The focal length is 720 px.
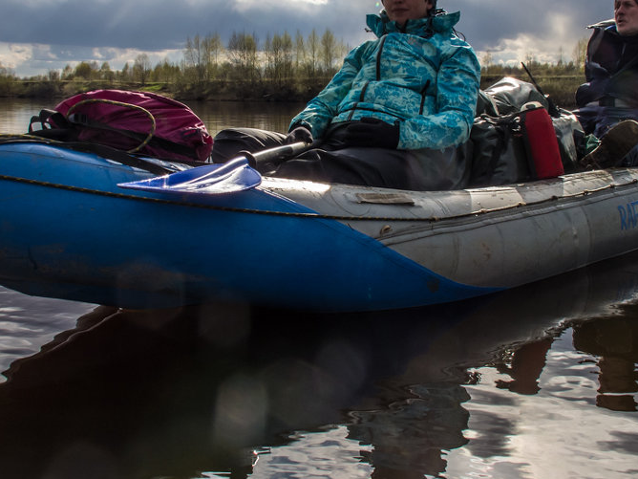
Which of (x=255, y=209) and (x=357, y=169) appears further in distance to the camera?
(x=357, y=169)

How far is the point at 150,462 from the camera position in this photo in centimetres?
247

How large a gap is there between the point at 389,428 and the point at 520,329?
1481 mm

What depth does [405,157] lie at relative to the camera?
416 centimetres

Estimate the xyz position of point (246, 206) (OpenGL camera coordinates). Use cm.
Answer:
(-32, 15, -323)

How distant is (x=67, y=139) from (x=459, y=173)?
2476mm

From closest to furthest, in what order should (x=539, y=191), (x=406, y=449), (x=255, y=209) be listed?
(x=406, y=449) < (x=255, y=209) < (x=539, y=191)

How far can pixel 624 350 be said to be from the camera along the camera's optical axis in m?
3.67

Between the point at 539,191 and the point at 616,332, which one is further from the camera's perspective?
the point at 539,191

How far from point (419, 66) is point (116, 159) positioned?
79.8 inches

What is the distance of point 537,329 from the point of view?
12.9 ft

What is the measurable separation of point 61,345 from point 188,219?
1.00 metres

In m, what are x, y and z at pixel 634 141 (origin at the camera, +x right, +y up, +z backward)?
(2.47, 0.76, -5.56)

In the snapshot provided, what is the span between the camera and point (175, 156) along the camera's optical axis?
3.45 meters

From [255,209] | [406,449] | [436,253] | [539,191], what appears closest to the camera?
[406,449]

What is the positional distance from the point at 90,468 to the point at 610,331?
2.83 metres

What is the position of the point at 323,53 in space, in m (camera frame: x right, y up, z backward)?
(0.32, 13.77, -52.42)

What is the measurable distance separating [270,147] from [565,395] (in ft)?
6.64

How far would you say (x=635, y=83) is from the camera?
21.3 feet

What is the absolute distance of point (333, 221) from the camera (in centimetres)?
348

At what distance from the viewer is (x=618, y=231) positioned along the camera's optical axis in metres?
5.23

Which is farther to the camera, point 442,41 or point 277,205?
point 442,41

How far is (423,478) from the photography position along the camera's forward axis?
2406 mm
